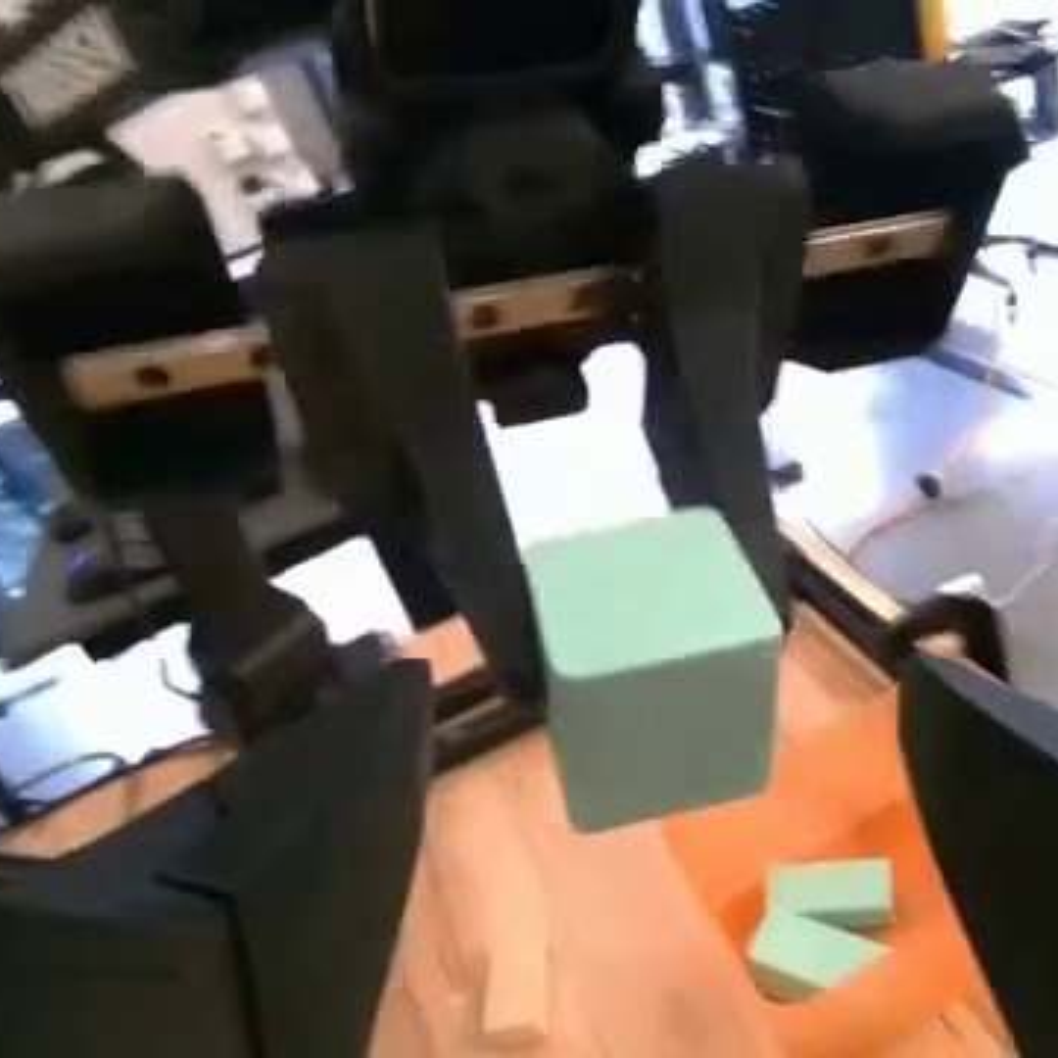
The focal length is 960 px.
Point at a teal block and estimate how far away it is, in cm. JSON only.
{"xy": [656, 615], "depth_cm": 13.0}
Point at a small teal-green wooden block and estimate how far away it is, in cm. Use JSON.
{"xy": [806, 953], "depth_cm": 43.2}
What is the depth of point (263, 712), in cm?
59.0
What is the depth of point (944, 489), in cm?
236.3
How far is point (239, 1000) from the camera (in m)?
0.060
